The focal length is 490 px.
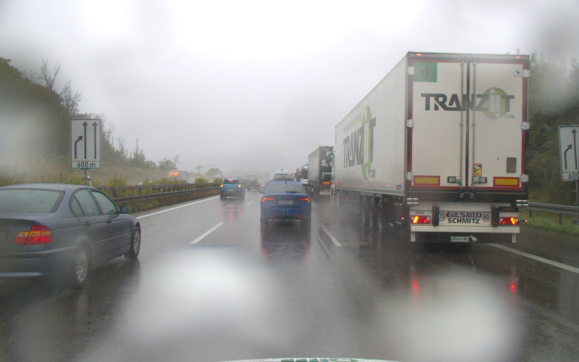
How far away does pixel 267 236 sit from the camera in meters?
15.8

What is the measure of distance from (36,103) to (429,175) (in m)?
16.4

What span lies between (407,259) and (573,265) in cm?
316

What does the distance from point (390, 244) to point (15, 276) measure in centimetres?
686

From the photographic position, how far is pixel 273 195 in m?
15.8

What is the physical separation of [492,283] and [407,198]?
303cm

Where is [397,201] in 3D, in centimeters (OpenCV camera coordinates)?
(215, 46, 1015)

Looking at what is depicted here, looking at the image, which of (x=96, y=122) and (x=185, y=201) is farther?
(x=185, y=201)

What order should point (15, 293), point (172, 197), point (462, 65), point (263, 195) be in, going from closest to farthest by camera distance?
1. point (15, 293)
2. point (462, 65)
3. point (263, 195)
4. point (172, 197)

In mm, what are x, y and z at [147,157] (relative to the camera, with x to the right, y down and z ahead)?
(-6371, -851, 21060)

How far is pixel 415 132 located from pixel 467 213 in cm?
195

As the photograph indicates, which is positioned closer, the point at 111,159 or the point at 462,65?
the point at 462,65

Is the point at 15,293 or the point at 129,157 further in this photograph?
the point at 129,157

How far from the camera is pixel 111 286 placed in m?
20.1

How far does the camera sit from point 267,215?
15636 millimetres

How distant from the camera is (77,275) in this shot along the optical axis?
5.66m

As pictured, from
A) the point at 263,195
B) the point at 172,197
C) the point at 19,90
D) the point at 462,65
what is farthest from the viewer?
the point at 172,197

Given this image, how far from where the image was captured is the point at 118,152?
20633 millimetres

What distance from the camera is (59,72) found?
1973 centimetres

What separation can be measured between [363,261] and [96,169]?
565 inches

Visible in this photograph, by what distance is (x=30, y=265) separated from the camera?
559 cm

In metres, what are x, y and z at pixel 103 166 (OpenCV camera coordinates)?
(-7.97, -0.48, 20.40)

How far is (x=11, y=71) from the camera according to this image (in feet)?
62.1
